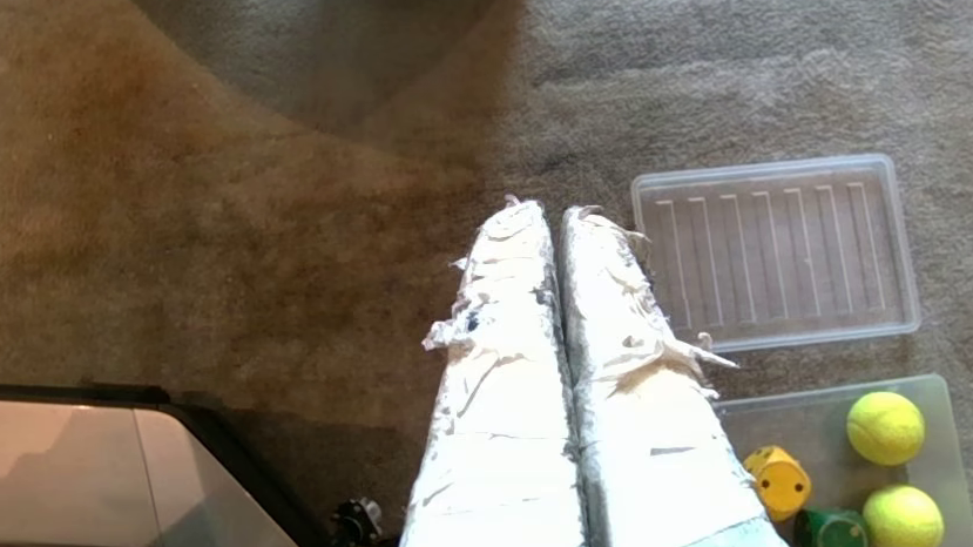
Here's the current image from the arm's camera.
Reading the photo as a north-up map, which of the green die at (831,539) or the ribbed lid would you reach first when walking in from its southern edge?
[A] the ribbed lid
[B] the green die
Answer: B
Reading the photo as a north-up map, which of the green die at (831,539) or the ribbed lid would you reach first when walking in from its northern edge?
[A] the green die
[B] the ribbed lid
Answer: B
Should a centred tool travel away from or towards the left side of the frame to grab the ribbed lid?
[A] towards
[B] away from
Answer: B
Is the ribbed lid's pixel x-coordinate less than half the image width?
[A] no
[B] yes
Answer: A
